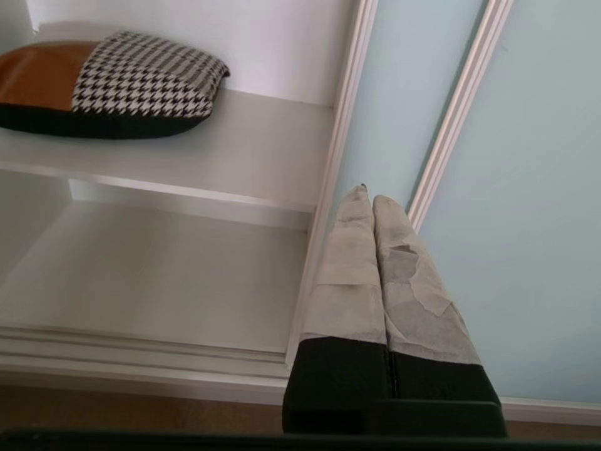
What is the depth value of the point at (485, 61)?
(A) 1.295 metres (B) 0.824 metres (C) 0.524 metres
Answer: (C)
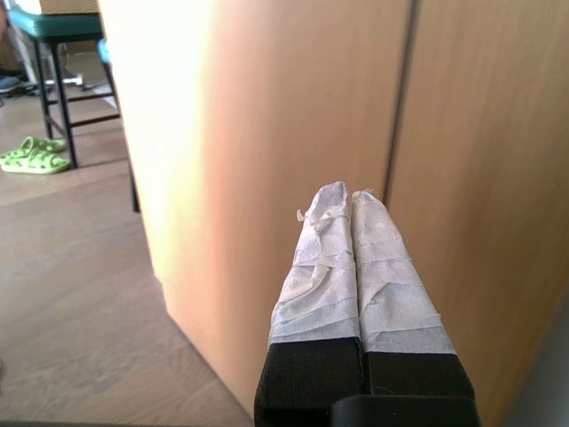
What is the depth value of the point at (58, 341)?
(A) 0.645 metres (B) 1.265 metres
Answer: (B)
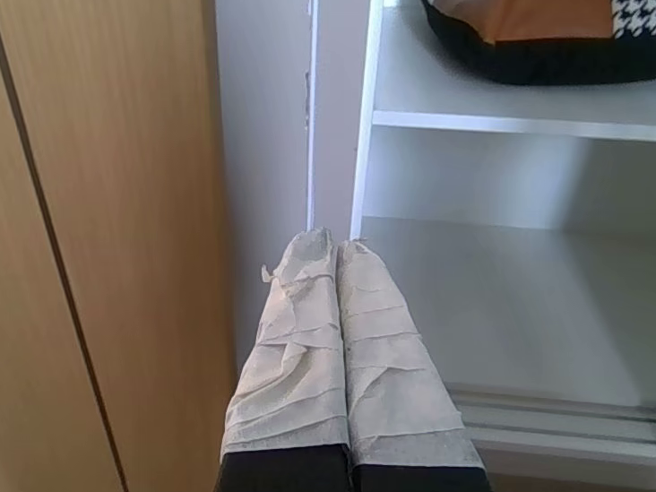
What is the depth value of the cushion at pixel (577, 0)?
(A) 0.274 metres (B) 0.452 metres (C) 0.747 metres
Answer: (C)
